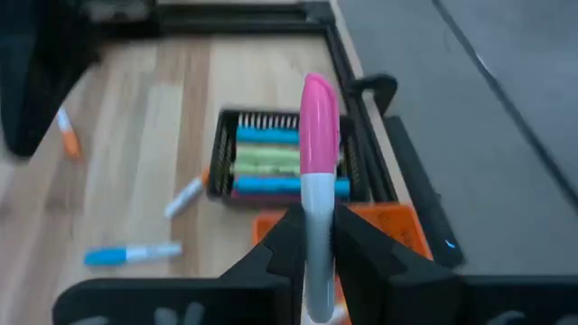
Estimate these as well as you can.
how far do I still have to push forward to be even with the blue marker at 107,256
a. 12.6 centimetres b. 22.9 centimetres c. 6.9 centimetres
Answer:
a.
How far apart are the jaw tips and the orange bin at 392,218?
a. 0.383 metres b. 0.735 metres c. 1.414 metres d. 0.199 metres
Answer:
d.
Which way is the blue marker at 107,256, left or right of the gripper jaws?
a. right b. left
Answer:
b.
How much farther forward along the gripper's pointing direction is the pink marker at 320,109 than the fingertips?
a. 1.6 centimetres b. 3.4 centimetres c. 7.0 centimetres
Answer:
a.
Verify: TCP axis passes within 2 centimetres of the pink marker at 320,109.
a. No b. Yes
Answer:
a.
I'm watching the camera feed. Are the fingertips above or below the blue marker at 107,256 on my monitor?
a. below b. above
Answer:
b.
